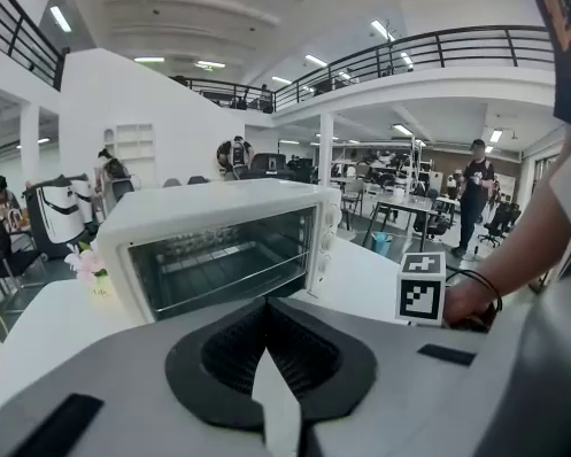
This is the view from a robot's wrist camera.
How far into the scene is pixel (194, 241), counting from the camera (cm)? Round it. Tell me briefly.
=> Somewhere near 43 cm.
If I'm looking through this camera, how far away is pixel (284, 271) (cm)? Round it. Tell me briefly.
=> Close to 38 cm.
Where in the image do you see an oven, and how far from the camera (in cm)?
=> (223, 247), 48 cm
